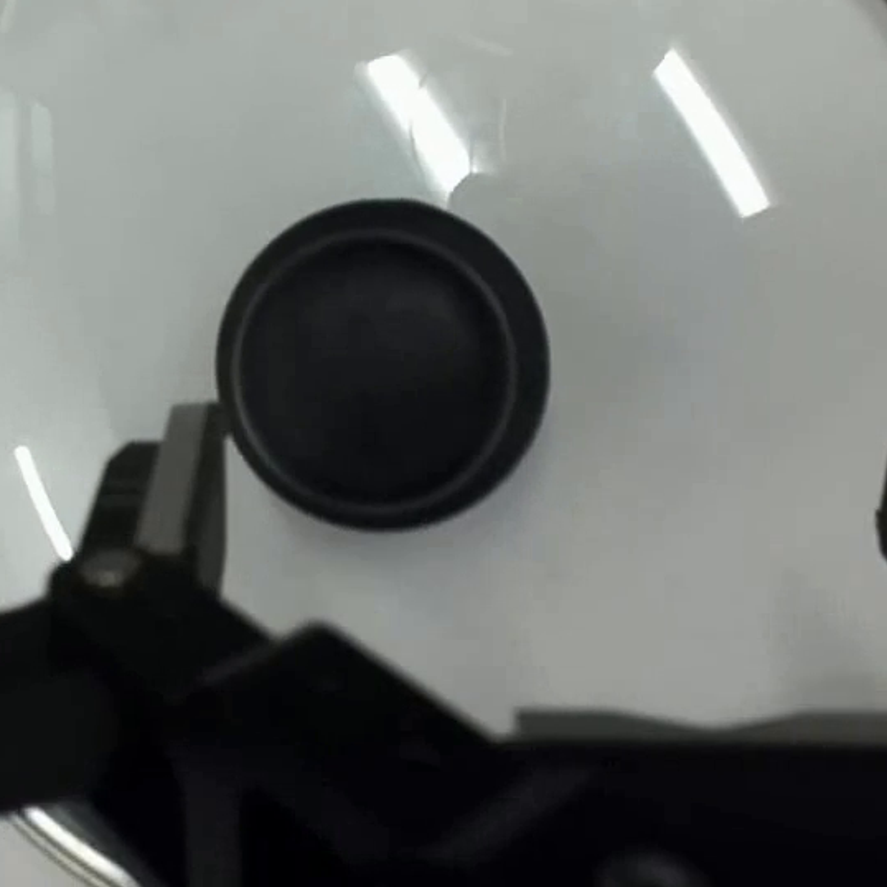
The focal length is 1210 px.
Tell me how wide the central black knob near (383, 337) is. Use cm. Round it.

about 6 cm

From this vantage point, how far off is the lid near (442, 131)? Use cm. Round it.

about 25 cm

